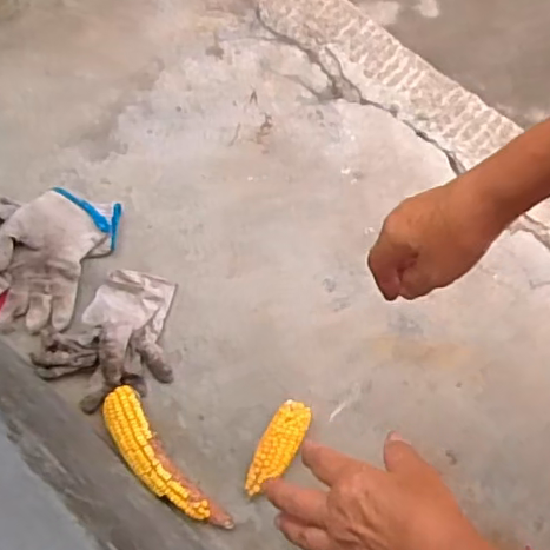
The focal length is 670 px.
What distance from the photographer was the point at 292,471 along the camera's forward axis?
725 mm

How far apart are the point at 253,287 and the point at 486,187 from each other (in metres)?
0.484

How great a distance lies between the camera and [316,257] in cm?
83.5

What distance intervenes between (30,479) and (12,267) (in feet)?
1.431

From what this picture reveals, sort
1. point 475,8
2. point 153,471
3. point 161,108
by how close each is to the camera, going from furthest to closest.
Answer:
point 475,8
point 161,108
point 153,471

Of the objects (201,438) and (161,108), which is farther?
(161,108)

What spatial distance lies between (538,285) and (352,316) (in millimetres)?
231

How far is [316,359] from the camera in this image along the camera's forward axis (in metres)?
0.793

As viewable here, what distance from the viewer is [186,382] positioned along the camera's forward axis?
79.0 centimetres

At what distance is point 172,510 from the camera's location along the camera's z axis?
72.1cm

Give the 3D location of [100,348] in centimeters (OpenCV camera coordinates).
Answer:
(-19.9, 8.3, 76.5)

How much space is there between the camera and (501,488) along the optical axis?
74.6cm

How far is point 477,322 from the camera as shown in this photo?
2.611 ft

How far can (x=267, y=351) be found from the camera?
79.8 cm

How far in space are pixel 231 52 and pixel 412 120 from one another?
0.266 metres

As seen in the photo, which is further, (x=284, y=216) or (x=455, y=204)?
(x=284, y=216)

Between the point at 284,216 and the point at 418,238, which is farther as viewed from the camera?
the point at 284,216

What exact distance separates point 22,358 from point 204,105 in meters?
0.402

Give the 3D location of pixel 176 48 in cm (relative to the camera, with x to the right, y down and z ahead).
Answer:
(-13.6, -31.1, 92.5)

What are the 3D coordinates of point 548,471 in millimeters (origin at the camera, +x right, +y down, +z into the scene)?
(309, 222, 750)

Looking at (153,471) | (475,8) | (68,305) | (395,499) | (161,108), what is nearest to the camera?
(395,499)

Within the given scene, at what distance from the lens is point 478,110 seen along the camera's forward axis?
88.7 cm

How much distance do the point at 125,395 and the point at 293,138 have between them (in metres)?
0.394
